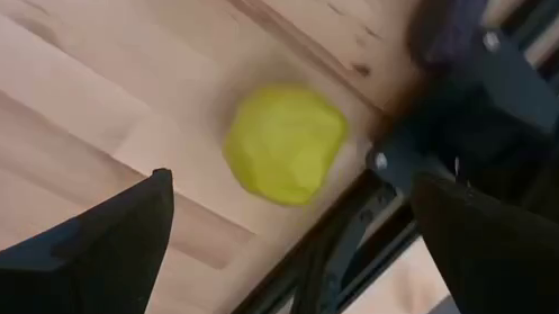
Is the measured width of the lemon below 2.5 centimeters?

No

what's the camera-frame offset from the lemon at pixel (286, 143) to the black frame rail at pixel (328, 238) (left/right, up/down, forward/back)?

3.9 centimeters right / 7.9 centimeters down / 8.1 centimeters forward

